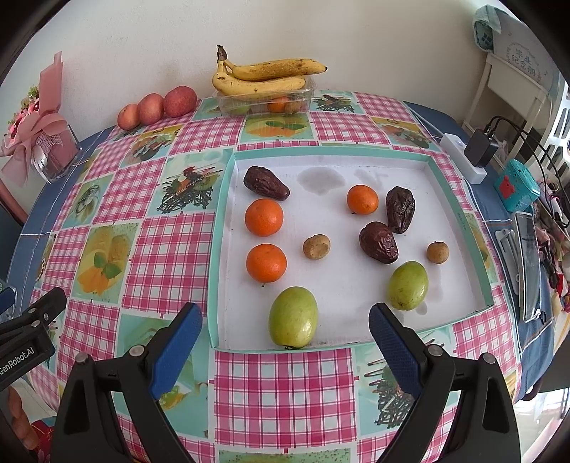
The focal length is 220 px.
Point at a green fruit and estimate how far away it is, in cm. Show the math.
Position in the image: (294, 315)
Opposite edges: (269, 313), (317, 320)
Apparent span = √((317 - 269)² + (320 - 313)²) = 49 px
True span ≈ 3.7 cm
Depth = focal length × true span / apparent span = 220 × 3.7 / 49 = 16.6 cm
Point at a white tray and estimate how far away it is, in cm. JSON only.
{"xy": [347, 282], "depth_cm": 20.3}
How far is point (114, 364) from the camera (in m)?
0.054
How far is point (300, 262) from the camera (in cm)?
21.5
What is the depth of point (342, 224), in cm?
23.5
